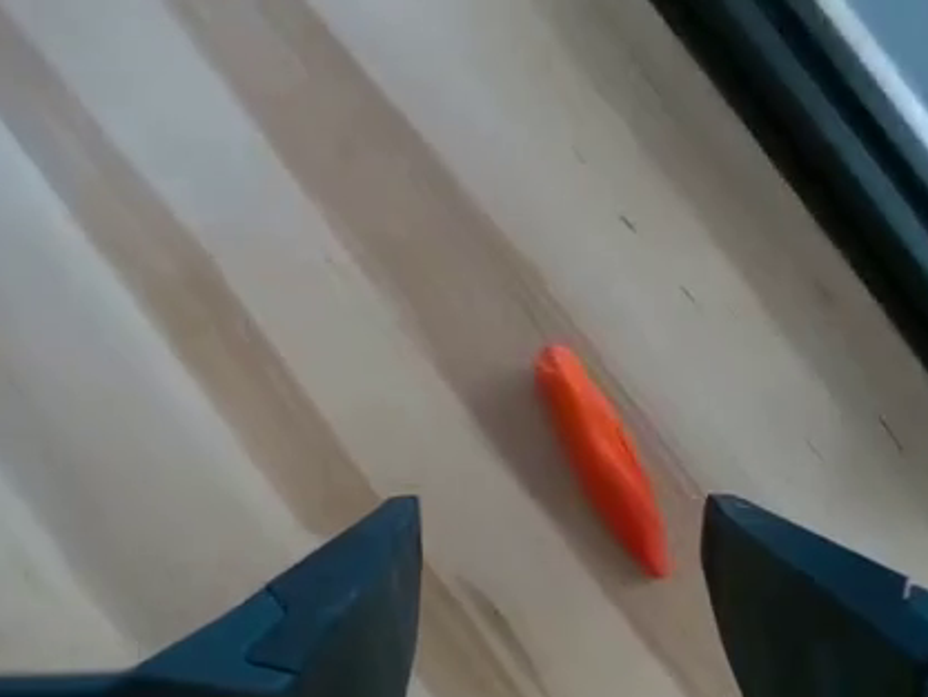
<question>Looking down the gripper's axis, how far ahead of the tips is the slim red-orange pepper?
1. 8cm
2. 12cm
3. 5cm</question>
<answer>3</answer>
